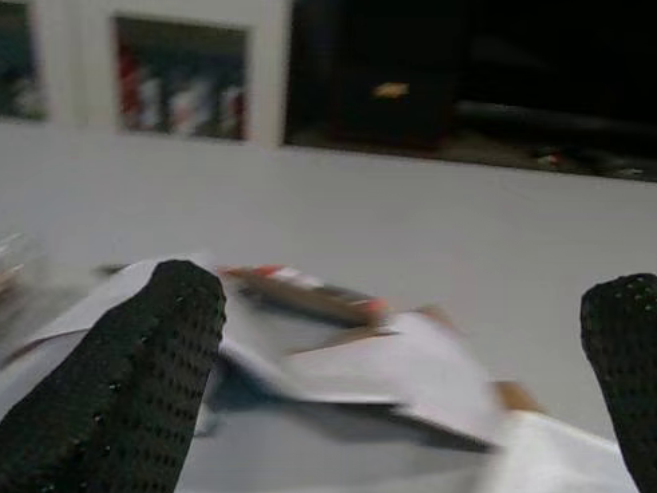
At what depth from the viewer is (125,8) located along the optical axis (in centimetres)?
93.6

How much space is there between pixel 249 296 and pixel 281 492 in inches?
5.40

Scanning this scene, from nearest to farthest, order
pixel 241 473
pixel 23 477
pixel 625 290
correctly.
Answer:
pixel 23 477 → pixel 625 290 → pixel 241 473

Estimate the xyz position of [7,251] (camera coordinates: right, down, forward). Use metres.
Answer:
(-0.155, 0.002, 0.273)

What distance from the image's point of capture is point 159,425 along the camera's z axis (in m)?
0.076

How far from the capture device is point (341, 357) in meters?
0.251

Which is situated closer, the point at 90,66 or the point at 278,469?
the point at 278,469

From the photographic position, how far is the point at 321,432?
0.245 meters

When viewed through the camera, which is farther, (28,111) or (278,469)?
(28,111)

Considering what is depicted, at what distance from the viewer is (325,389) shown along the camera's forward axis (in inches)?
8.71

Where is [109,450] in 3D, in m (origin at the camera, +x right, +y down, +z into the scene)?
(-0.025, 0.023, 0.063)

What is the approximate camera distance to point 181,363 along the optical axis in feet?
0.272

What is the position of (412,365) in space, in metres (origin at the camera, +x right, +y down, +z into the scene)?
(0.040, 0.056, 0.254)

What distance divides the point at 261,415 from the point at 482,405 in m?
0.103

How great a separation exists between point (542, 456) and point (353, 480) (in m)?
0.077

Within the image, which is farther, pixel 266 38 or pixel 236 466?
pixel 266 38

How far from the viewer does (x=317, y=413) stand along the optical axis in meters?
0.255

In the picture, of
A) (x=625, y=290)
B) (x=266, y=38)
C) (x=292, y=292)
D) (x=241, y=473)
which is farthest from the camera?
(x=266, y=38)

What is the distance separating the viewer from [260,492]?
21.4 centimetres

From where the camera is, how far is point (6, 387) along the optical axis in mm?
249

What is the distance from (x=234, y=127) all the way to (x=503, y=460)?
3.128ft

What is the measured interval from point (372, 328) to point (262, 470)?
91 millimetres

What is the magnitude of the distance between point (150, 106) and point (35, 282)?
2.648ft
